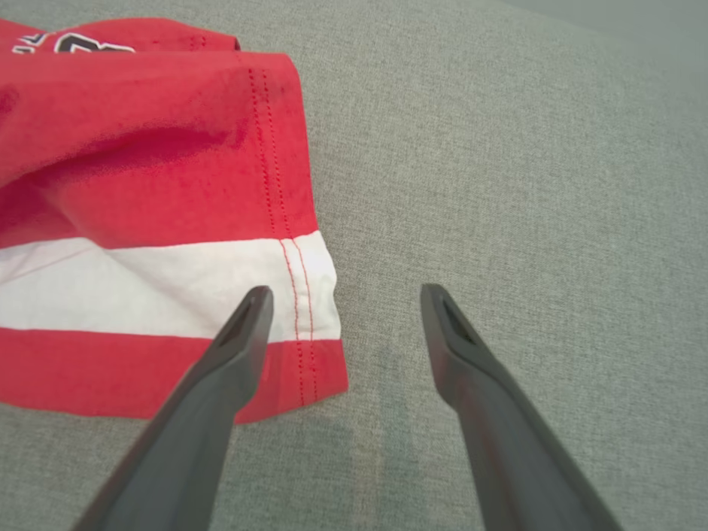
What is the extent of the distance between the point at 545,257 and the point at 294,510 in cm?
17.2

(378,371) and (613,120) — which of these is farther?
(613,120)

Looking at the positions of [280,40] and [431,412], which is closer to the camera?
[431,412]

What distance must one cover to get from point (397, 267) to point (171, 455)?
13.7cm

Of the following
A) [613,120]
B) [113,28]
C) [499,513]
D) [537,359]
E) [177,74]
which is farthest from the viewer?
[613,120]

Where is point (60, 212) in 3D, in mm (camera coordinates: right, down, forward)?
(-111, -20, 133)

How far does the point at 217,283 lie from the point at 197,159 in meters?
0.046

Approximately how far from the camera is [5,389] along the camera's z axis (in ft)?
0.401

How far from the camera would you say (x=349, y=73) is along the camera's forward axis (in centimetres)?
22.3

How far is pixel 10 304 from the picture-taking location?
129mm

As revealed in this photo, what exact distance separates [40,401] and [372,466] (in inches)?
5.08

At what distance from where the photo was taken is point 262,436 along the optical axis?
15.0 centimetres

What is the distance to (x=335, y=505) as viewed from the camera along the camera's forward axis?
0.487 feet

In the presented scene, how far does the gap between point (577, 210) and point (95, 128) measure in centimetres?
23.6

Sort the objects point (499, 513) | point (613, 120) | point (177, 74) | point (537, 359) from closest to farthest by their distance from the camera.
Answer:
point (499, 513), point (177, 74), point (537, 359), point (613, 120)

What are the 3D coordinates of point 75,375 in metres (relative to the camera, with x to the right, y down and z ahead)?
(-0.101, 0.040, 0.127)

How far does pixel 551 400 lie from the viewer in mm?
179

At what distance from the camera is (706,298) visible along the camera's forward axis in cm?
21.8

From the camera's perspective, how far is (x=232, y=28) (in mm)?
221

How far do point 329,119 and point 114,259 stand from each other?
13.0cm

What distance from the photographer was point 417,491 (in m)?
0.156

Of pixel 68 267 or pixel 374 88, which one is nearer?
pixel 68 267

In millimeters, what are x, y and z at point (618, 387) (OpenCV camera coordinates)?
(130, 60, 188)
